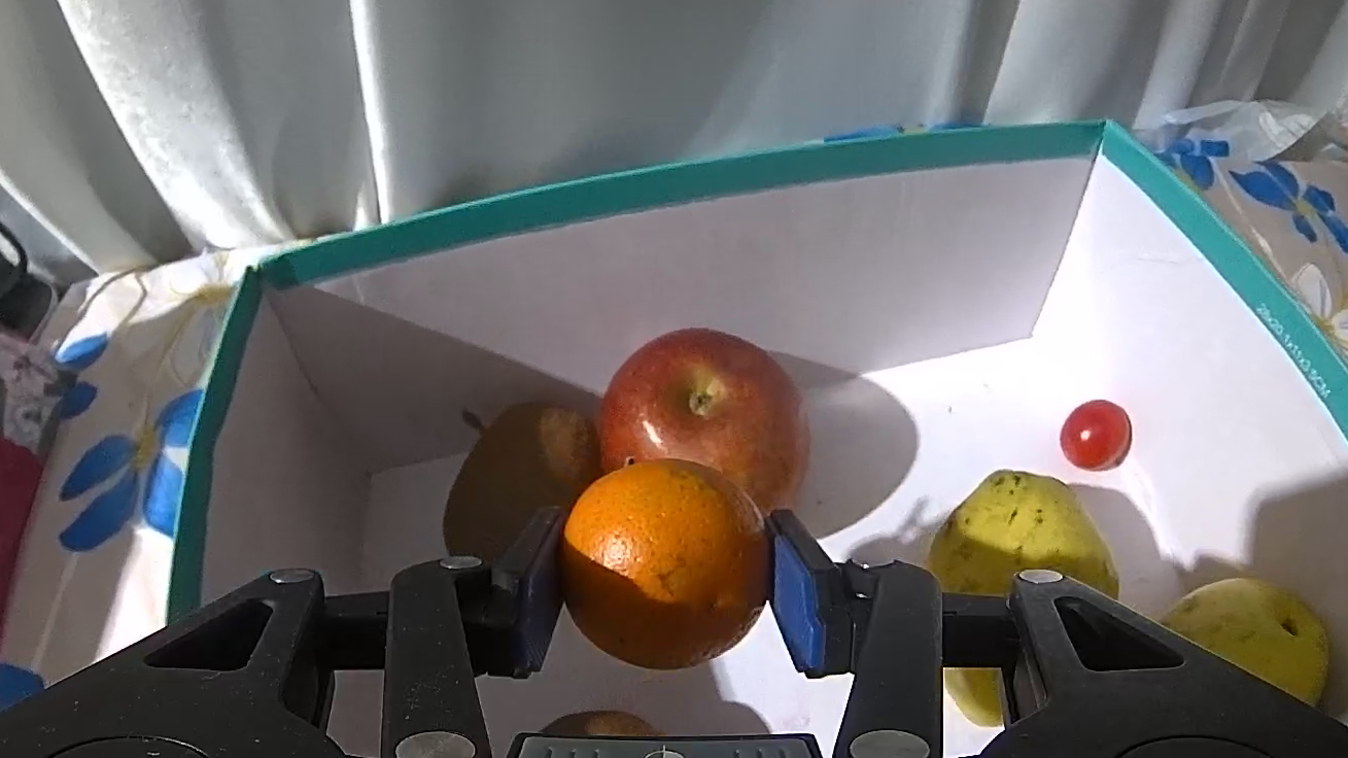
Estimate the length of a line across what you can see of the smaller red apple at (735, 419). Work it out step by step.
True size ≈ 6.2 cm
Opposite edges: (608, 385), (808, 439)
Size in the image = √((808 − 608)² + (439 − 385)²) = 207 px
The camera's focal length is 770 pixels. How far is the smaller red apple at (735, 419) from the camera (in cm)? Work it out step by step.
Depth = focal length × true size ÷ size in the image = 770 × 6.2 ÷ 207 = 23.1 cm
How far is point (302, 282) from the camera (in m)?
0.21
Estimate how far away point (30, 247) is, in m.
0.36
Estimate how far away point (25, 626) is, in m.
0.23
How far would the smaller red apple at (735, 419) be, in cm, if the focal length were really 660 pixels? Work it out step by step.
Depth = focal length × true size ÷ size in the image = 660 × 6.2 ÷ 207 = 19.8 cm
